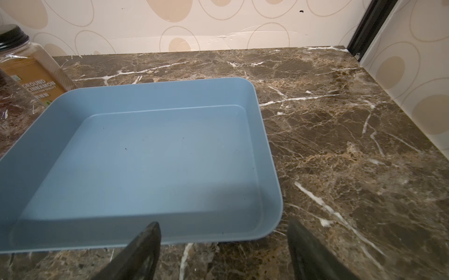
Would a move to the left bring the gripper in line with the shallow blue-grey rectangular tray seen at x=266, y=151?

No.

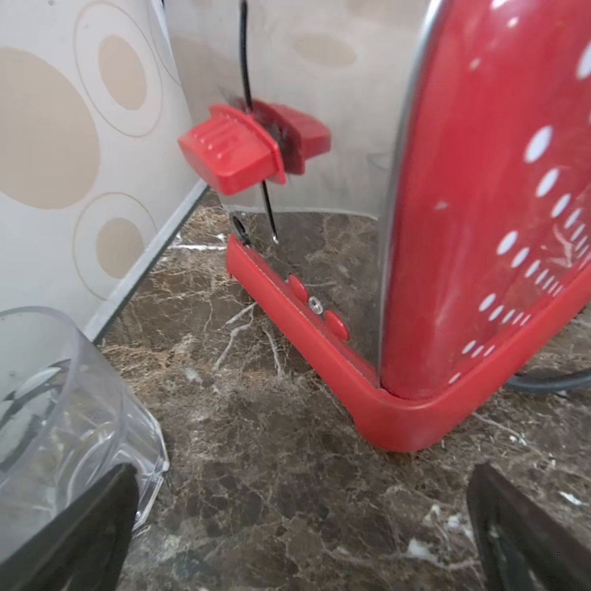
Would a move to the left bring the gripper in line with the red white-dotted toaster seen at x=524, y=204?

No.

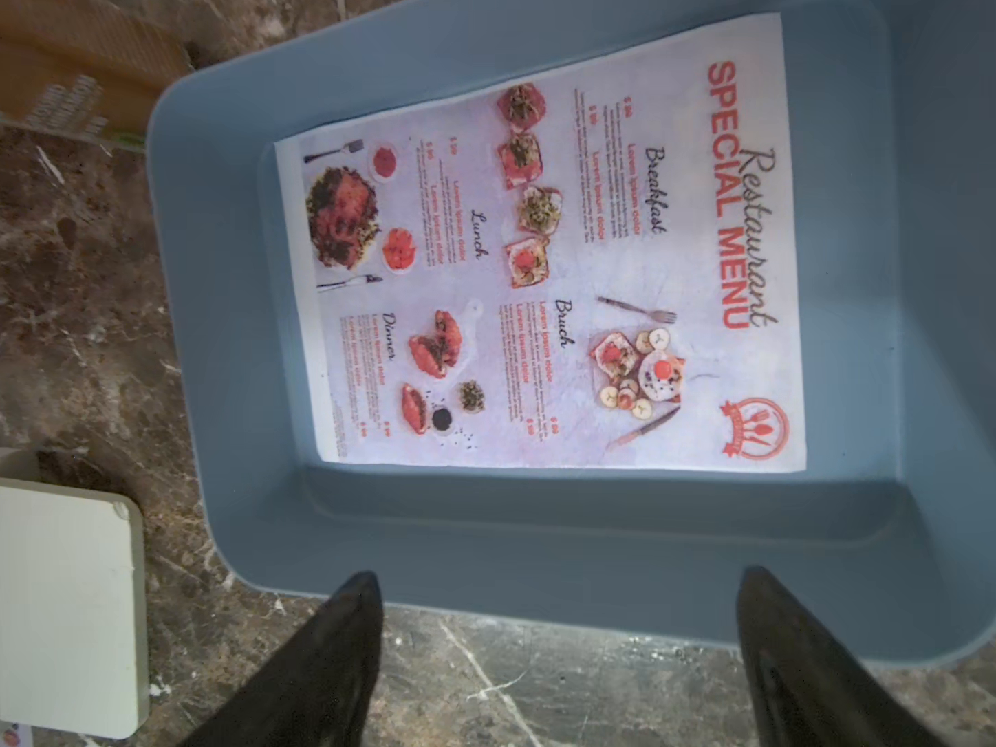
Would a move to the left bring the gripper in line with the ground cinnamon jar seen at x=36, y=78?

Yes.

